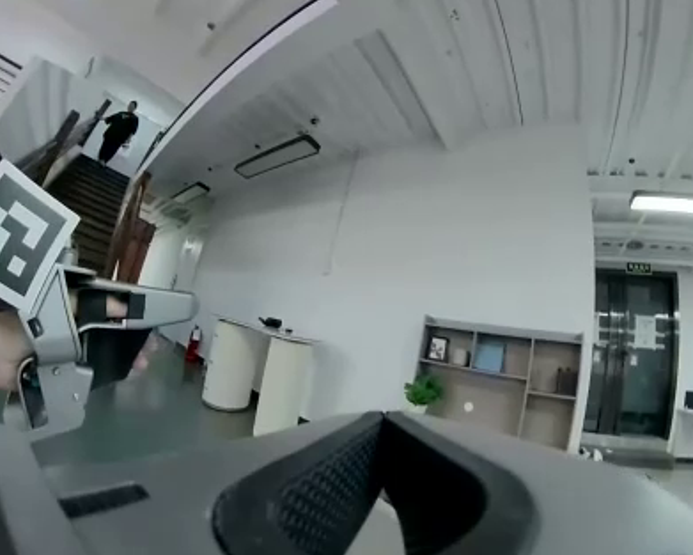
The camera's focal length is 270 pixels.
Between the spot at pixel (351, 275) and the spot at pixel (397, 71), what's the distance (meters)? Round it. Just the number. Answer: 1.6
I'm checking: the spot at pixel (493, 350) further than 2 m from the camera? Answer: No
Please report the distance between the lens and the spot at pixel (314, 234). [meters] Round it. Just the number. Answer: 2.6
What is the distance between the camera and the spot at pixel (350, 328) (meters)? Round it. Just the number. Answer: 2.0
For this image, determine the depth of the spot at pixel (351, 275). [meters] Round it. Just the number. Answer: 2.1
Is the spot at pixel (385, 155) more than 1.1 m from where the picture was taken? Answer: Yes
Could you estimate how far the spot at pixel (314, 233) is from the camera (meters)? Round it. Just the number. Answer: 2.6
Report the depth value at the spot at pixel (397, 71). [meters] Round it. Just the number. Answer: 1.6
